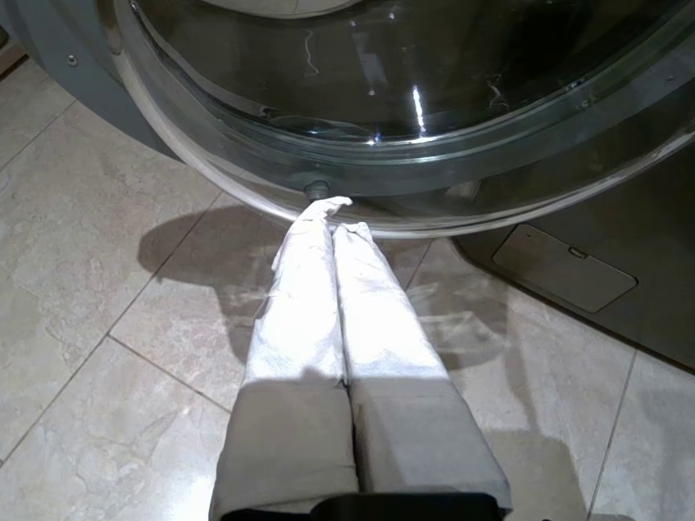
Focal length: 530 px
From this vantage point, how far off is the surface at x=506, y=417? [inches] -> Estimated at 29.6 inches.
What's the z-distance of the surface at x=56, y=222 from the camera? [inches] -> I'd estimate 31.1 inches.
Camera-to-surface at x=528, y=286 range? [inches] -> Somewhere near 32.5 inches.
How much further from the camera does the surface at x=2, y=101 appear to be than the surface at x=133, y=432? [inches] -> Close to 8.8 inches.
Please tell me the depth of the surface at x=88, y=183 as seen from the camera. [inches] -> 32.7 inches.
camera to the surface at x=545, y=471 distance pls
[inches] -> Close to 28.5 inches.
